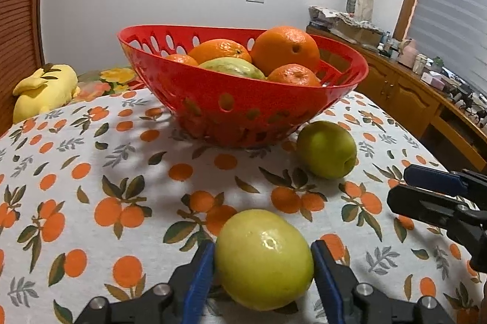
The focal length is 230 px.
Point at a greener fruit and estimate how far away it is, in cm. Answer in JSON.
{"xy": [326, 150], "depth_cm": 17.7}
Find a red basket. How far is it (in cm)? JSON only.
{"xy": [244, 111], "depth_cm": 14.3}
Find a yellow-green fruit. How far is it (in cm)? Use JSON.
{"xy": [264, 259], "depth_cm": 9.5}
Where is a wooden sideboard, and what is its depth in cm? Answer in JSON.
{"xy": [415, 103], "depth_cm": 111.0}
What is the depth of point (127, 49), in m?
0.12
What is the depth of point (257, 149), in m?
0.22
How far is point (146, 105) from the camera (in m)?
0.25
